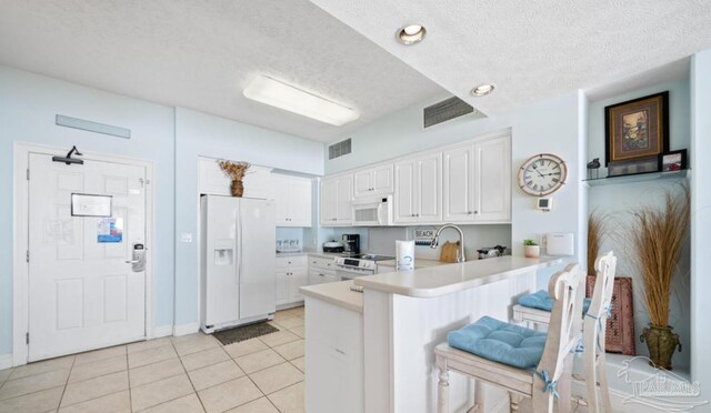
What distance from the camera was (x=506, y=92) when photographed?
2.40m

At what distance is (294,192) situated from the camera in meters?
5.05

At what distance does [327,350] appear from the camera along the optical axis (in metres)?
1.60

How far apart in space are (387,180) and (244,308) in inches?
101

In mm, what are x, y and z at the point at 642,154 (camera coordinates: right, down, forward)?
(2296, -413, 2332)

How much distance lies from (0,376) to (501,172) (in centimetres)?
491

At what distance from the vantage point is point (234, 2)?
1966mm

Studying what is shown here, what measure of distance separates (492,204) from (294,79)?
7.69 ft

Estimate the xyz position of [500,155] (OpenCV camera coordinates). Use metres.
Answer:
(1.41, -0.49, 2.84)

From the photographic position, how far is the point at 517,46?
1.78 metres

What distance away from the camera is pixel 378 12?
1491 millimetres

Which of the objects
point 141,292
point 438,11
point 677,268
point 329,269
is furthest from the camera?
point 329,269

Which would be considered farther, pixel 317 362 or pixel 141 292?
pixel 141 292

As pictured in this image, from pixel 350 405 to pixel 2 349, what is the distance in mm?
3527

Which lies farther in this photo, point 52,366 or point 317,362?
point 52,366

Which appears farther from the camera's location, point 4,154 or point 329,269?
point 329,269

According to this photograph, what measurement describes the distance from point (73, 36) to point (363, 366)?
3269mm

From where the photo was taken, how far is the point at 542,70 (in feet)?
6.79

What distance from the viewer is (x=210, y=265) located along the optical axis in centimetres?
368

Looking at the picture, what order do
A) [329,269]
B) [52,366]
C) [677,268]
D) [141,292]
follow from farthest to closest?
1. [329,269]
2. [141,292]
3. [52,366]
4. [677,268]

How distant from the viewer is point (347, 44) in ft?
7.98

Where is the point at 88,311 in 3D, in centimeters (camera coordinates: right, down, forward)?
(-288, 113, 315)

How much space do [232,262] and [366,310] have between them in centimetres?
302
